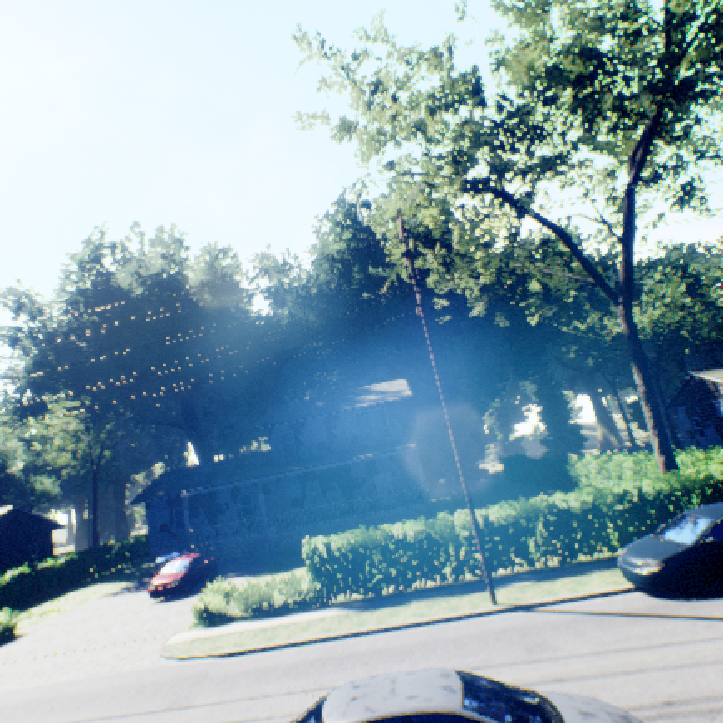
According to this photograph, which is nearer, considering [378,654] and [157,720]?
[157,720]

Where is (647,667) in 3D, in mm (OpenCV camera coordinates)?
(5003, 5423, 10023)

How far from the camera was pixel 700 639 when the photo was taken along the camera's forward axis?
10868 millimetres

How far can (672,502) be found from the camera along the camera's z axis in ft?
60.1

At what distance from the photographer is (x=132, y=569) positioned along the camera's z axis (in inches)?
1720

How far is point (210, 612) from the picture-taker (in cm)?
1880

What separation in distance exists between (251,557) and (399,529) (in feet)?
69.1

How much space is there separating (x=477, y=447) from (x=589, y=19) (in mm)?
41981

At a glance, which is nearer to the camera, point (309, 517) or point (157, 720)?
point (157, 720)

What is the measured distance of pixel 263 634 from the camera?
1614 cm

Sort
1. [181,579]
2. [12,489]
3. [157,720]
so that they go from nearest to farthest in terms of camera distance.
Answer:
[157,720] < [181,579] < [12,489]

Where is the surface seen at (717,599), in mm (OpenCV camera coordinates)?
(7989, 5395, 12933)

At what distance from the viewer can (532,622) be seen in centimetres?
1346

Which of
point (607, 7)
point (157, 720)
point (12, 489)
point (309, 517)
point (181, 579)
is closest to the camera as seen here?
point (157, 720)

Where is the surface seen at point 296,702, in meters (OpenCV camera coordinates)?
(-1.38, 6.96, 10.95)

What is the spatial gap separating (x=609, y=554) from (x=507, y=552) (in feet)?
12.1

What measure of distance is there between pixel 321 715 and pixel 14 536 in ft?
139

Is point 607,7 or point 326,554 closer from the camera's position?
point 607,7

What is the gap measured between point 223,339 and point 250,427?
15.1 meters

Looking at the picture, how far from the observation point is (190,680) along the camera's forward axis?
1332 centimetres

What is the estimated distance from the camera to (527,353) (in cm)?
6128

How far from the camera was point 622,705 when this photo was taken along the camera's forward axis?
8.83 m

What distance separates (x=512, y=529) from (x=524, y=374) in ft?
160
